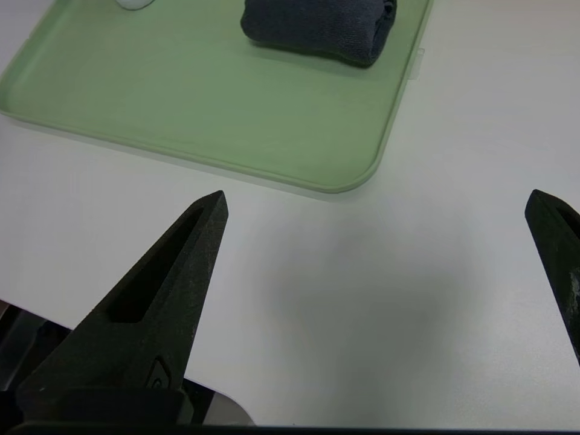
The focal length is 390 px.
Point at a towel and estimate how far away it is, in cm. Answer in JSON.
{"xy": [339, 28], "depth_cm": 27.9}
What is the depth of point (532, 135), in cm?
26.7
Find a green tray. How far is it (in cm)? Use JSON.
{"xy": [151, 79], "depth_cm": 34.7}
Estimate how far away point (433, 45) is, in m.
0.309
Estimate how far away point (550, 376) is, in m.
0.214
